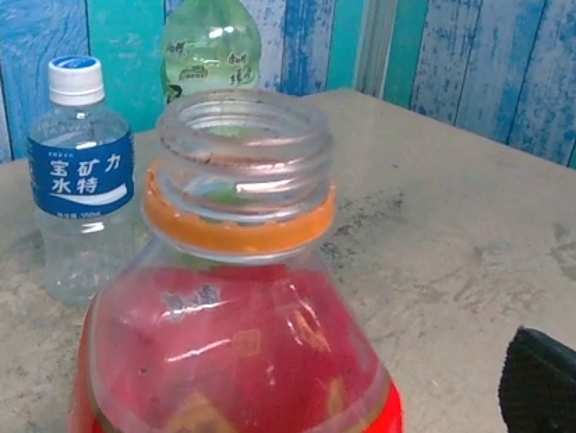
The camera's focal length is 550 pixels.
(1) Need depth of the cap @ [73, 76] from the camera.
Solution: 30 centimeters
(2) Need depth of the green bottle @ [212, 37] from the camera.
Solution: 34 centimeters
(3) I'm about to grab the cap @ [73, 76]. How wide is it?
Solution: 3 centimeters
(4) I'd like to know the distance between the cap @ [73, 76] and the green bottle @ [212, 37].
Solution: 9 centimeters
